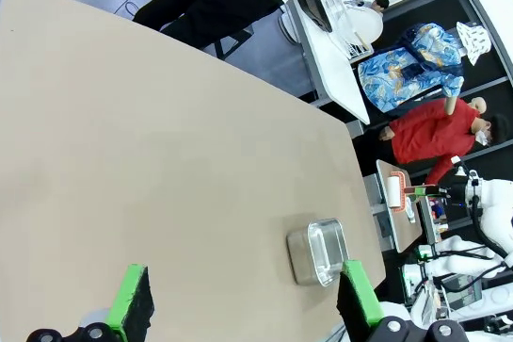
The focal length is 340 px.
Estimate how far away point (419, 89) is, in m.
1.786
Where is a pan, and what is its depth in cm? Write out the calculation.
Position in the image: (318, 251)
Endpoints: (311, 222), (325, 286)
Apparent size = √((325 - 311)² + (286 - 222)²) = 66 px
Real size ≈ 12.4 cm
Distance = focal length × real size / apparent size = 340 × 12.4 / 66 = 63.9 cm
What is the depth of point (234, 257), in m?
0.520
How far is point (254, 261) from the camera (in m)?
0.557
